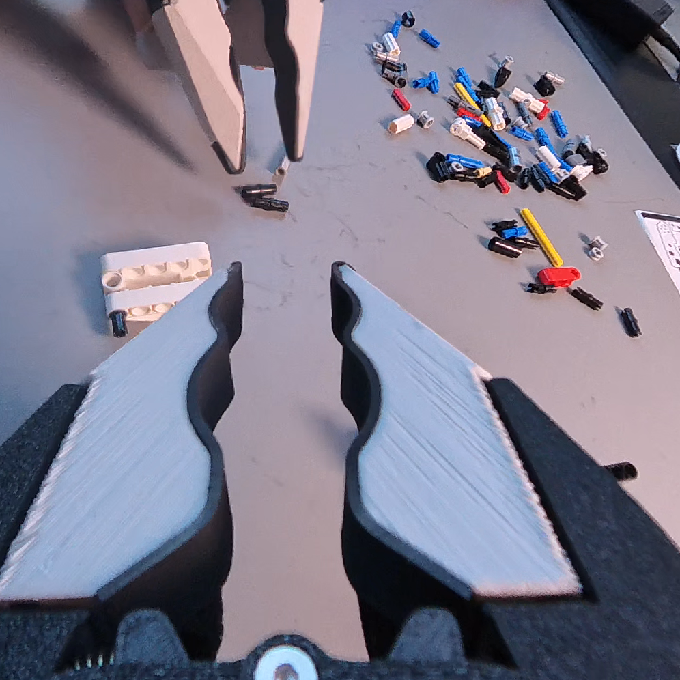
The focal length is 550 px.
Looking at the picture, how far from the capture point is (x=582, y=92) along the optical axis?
44.3 centimetres

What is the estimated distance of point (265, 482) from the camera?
0.185 meters

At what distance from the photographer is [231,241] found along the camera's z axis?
229 mm

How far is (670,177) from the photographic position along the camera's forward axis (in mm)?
428

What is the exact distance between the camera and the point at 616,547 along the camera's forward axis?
72 millimetres

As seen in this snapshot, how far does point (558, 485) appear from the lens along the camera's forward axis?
8.0 cm

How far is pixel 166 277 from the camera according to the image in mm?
195
